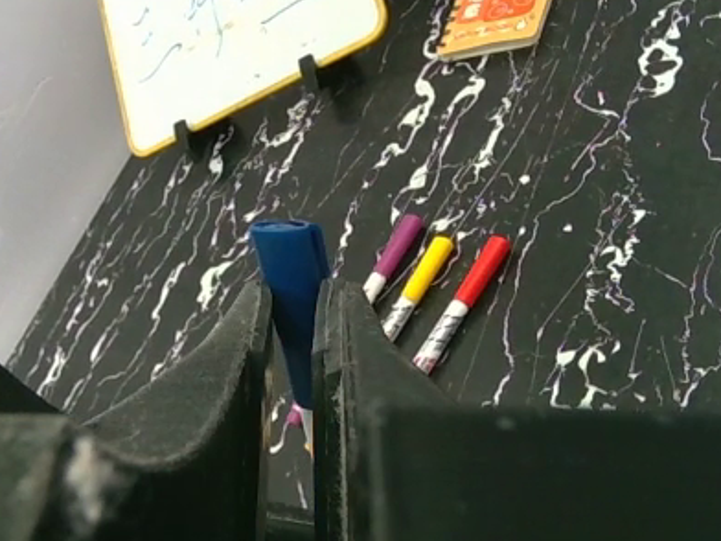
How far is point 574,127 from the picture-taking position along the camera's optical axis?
415 millimetres

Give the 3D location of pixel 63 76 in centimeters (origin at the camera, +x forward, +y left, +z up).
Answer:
(74.1, 31.4, 20.5)

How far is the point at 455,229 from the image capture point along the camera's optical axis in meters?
0.43

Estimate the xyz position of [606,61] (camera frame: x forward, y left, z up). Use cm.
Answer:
(42.7, -14.7, 12.5)

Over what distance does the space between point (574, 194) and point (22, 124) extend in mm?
574

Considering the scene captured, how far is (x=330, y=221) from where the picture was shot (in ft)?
1.66

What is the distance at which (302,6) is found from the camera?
583mm

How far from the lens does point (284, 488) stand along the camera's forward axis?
0.41 metres

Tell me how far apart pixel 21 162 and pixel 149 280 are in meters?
0.23

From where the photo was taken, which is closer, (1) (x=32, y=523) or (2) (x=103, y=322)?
(1) (x=32, y=523)

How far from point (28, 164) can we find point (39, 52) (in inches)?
4.61

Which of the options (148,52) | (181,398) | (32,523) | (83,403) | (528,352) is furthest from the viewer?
(148,52)

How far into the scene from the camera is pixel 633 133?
389mm

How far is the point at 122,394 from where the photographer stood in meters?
0.55

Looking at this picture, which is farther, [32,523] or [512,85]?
[512,85]

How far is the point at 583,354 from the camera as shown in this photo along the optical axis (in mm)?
343

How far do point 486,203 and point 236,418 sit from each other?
1.195ft

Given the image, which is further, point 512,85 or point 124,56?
point 124,56

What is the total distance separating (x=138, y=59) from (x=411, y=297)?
425mm

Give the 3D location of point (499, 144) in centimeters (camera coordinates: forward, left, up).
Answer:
(44.4, -8.6, 7.8)

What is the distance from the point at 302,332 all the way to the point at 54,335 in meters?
0.59

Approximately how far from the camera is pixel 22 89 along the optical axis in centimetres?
71.4

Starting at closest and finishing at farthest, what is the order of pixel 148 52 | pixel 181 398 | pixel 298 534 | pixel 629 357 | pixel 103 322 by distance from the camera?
pixel 181 398, pixel 298 534, pixel 629 357, pixel 103 322, pixel 148 52
